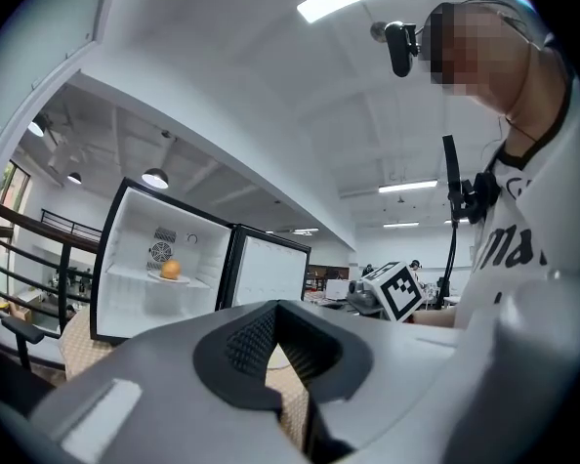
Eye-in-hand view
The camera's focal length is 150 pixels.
Q1. Which has more distance from the camera: pixel (299, 180) or pixel (296, 225)?
1. pixel (299, 180)
2. pixel (296, 225)
A1. 2.

Q2. what is distance of pixel (301, 155) to the camera
1. 3.90 m
2. 2.60 m
A2. 2.

Q3. Checking: how far is pixel (299, 180) from pixel (211, 279)?
1. 2.30 m
2. 0.53 m
3. 1.11 m
4. 0.25 m
A3. 1.

